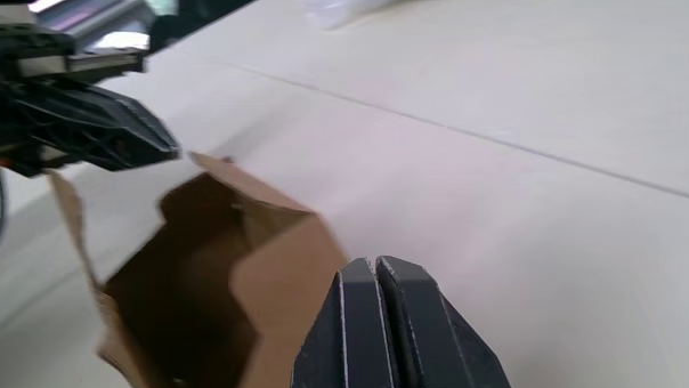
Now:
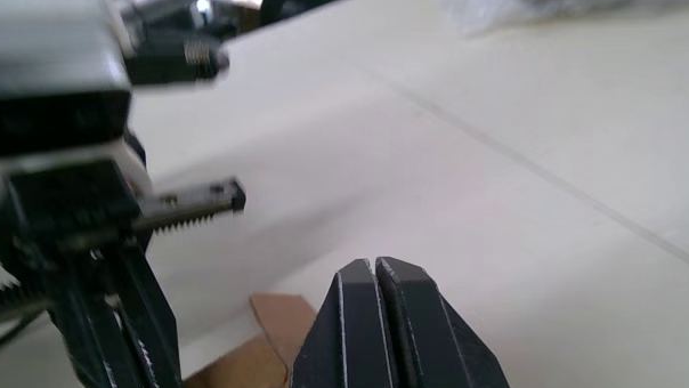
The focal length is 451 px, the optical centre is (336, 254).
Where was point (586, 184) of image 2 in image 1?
[440, 115]
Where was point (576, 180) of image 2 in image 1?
[432, 114]
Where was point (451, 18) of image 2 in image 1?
[315, 17]
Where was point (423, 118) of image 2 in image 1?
[303, 97]
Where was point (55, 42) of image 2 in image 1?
out of view
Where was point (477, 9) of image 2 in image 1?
[335, 5]
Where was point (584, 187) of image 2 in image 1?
[438, 118]
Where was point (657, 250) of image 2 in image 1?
[497, 147]
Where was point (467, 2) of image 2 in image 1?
[326, 2]
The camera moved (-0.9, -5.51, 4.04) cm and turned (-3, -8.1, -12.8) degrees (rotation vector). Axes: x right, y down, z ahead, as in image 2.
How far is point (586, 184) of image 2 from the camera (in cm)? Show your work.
Match in image 1: (440, 115)
Lens distortion: small
With the camera's turn undone = (440, 115) rotated by (3, 8.1, 12.8) degrees = (545, 117)
Parallax in y = 117 − 184 = -67 px
Pixels from centre = 117 − 254 = -137 px
Depth = (focal length × move down − pixels from centre × move ahead) ÷ parallax = (451 × (-5.51) − (-137) × 4.04) ÷ (-67) = (-2485.01 − (-553.48)) ÷ (-67) = -1931.53 ÷ (-67) = 28.8 cm
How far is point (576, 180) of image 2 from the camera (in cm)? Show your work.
Match in image 1: (432, 114)
Lens distortion: small
With the camera's turn undone = (432, 114) rotated by (3, 8.1, 12.8) degrees = (537, 114)
Parallax in y = 114 − 180 = -66 px
Pixels from centre = 114 − 254 = -140 px
Depth = (focal length × move down − pixels from centre × move ahead) ÷ parallax = (451 × (-5.51) − (-140) × 4.04) ÷ (-66) = (-2485.01 − (-565.6)) ÷ (-66) = -1919.41 ÷ (-66) = 29.1 cm
